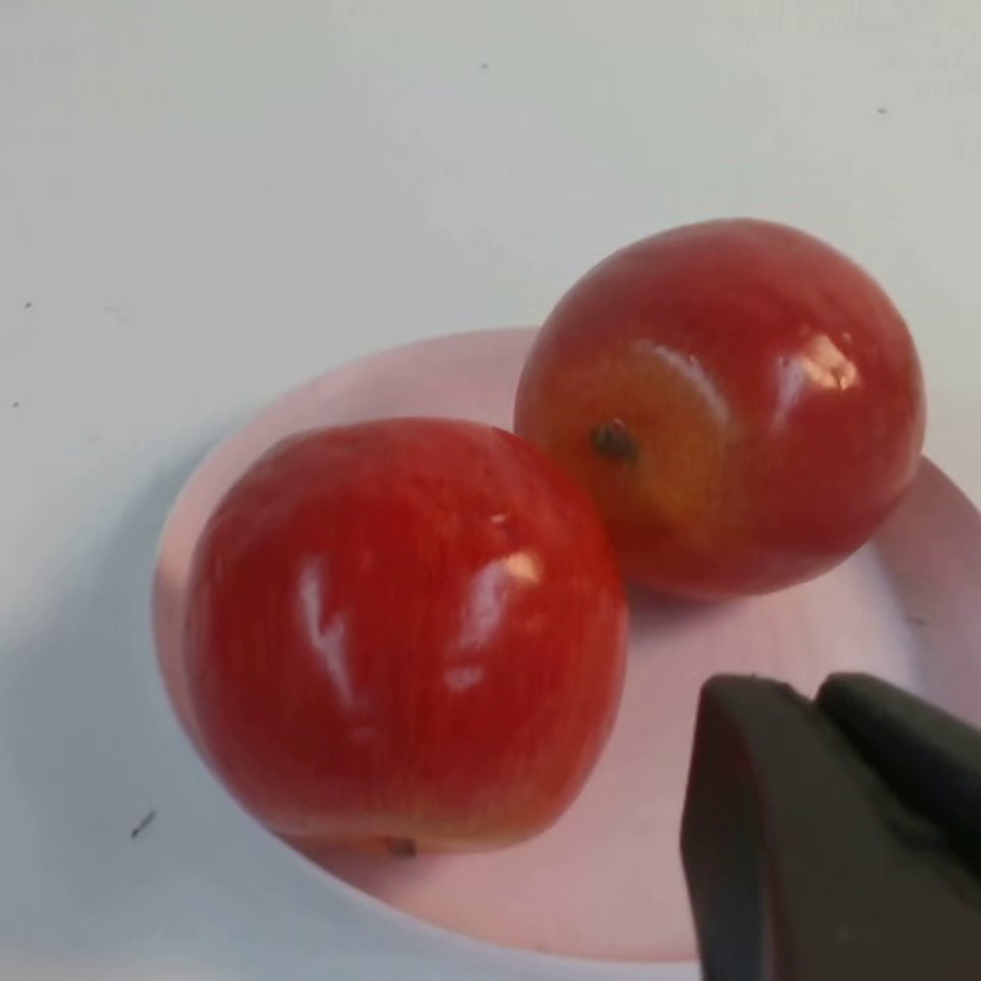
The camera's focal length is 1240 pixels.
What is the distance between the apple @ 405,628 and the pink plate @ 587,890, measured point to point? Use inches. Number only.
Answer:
3.1
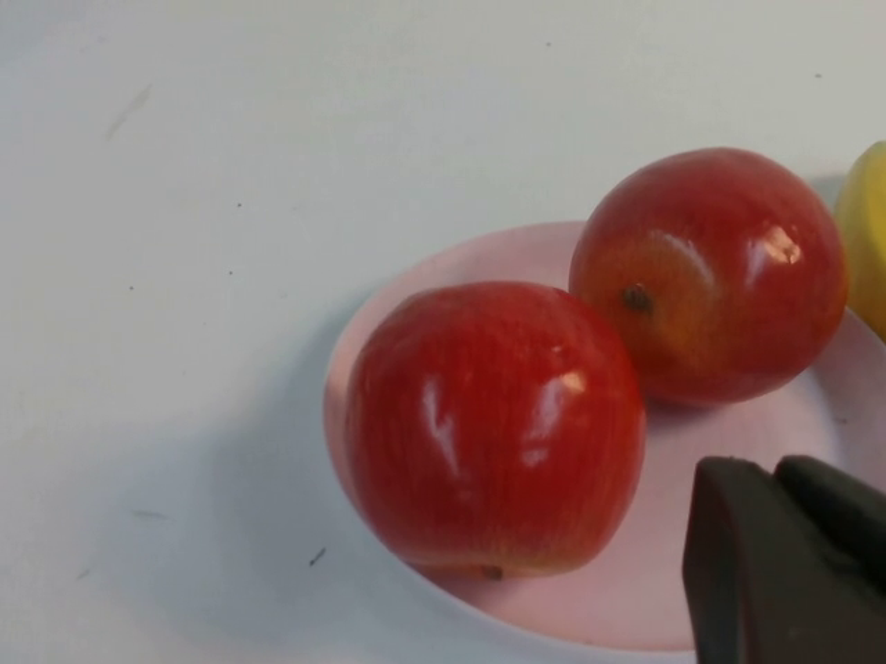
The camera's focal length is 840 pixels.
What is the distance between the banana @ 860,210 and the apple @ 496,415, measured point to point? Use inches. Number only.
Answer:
8.0
